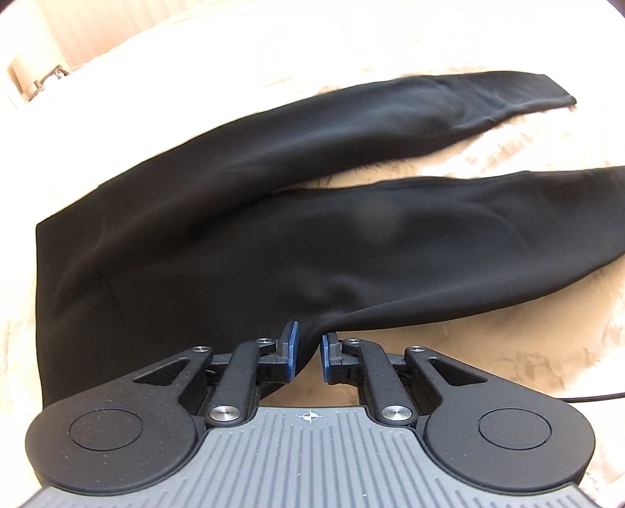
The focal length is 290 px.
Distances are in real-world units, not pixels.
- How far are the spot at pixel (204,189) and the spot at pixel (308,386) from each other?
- 18.4 centimetres.
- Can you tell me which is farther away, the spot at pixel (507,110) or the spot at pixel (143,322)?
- The spot at pixel (507,110).
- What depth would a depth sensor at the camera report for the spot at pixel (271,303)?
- 19.5 centimetres.
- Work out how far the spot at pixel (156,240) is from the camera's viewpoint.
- 23.0 centimetres.
